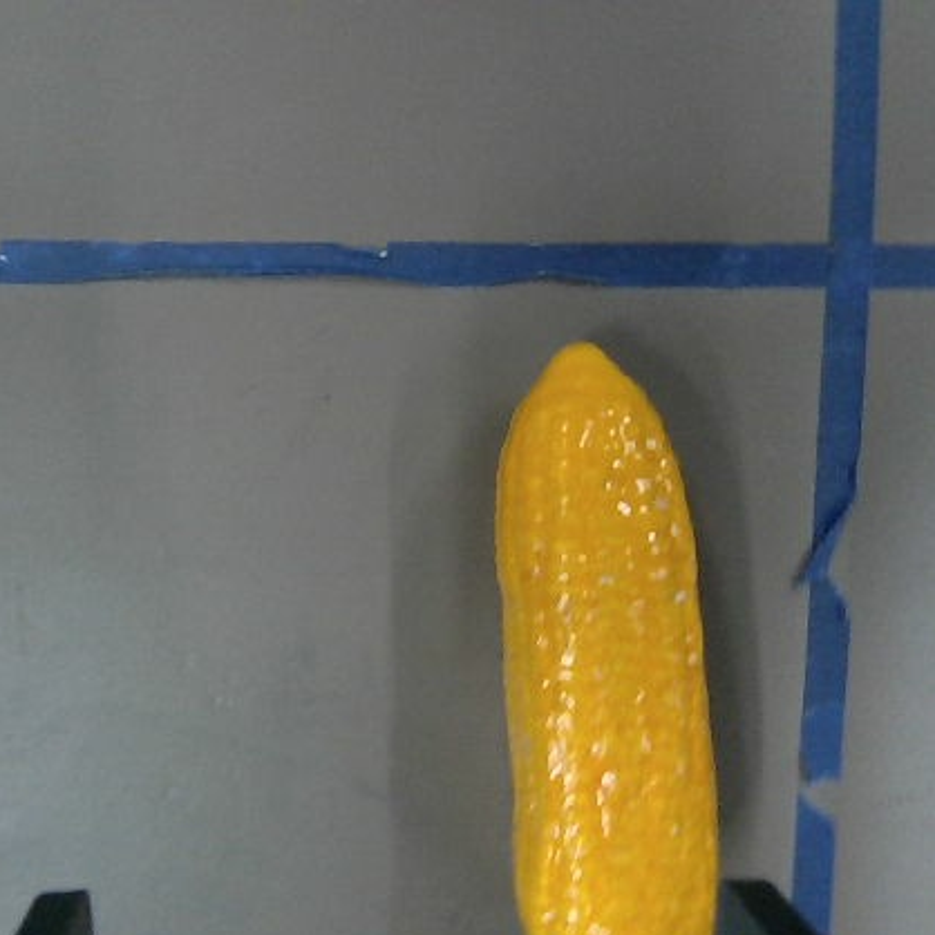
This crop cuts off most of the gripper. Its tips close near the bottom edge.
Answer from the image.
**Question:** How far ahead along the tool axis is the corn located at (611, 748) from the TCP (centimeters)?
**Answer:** ~4.7 centimeters

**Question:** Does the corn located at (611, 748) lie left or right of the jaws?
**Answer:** right

